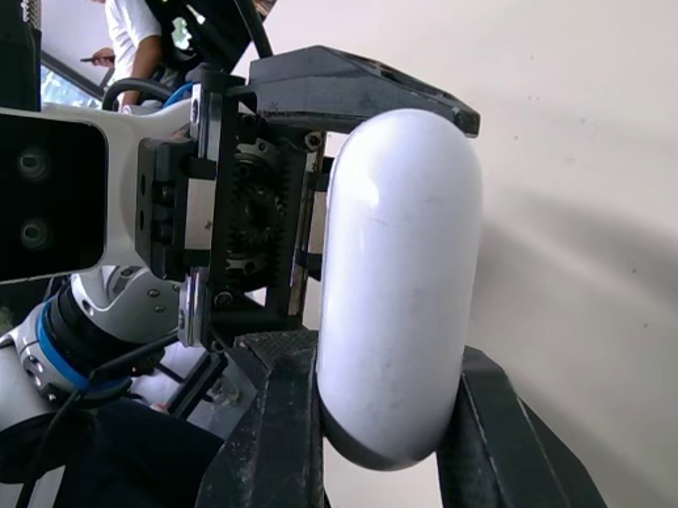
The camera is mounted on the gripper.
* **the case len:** 2.0 in
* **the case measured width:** 0.8 in
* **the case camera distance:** 2.6 in
